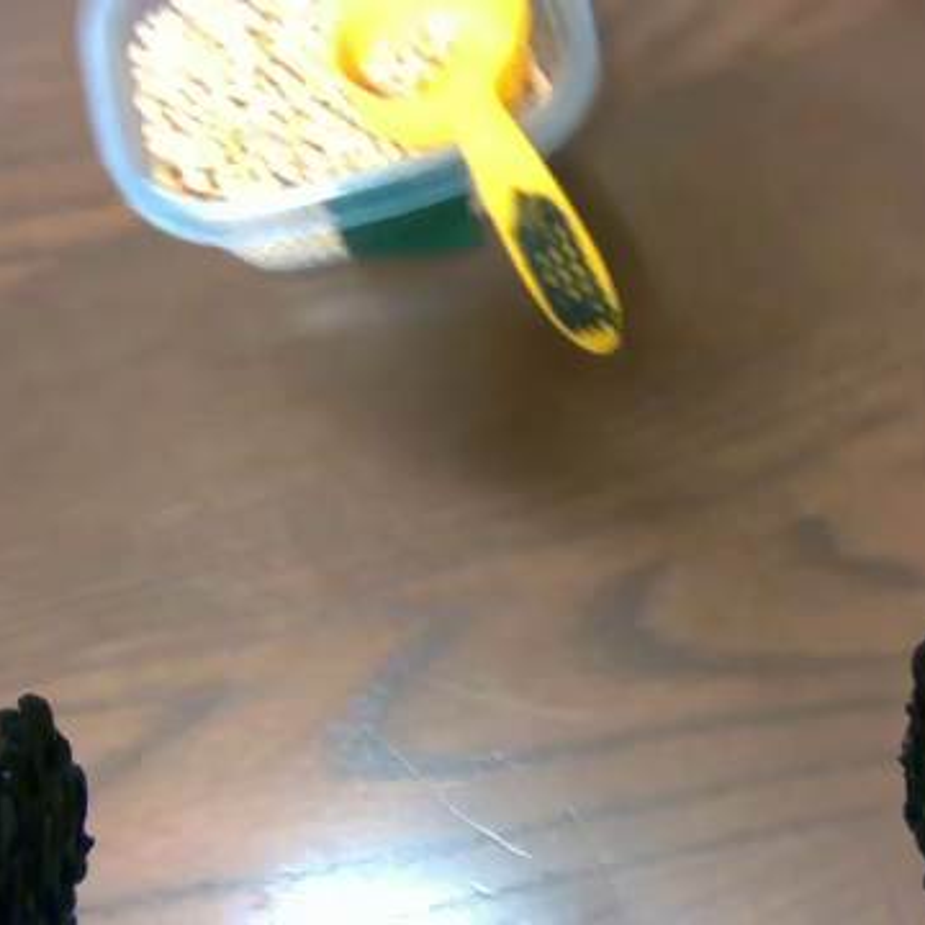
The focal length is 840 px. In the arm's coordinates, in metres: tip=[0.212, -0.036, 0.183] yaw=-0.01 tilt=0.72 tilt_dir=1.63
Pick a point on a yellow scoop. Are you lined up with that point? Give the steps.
Yellow scoop: pixel (456, 114)
Going straight down, the gripper lands at: (498, 725)
Offset right in the image ≈ -0.009 m
Offset up in the image ≈ 0.174 m
Image right, in the arm's axes = (cos(yaw), sin(yaw)) = (cos(-0.01), sin(-0.01)) = (1.000, -0.010)
Image up, in the arm's axes = (-sin(yaw), cos(yaw)) = (0.010, 1.000)
Move = offset right × image right + offset up × image up = -0.009 × (1.000, -0.010) + 0.174 × (0.010, 1.000) = (-0.007, 0.174) m
Target = tip + move = (0.212, -0.036) + (-0.007, 0.174) = (0.205, 0.138) m
Distance to move = √((-0.007)² + 0.174²) = 0.174 m
Lined up (within 0.02 m)? 0.174 ≥ 0.02, so no
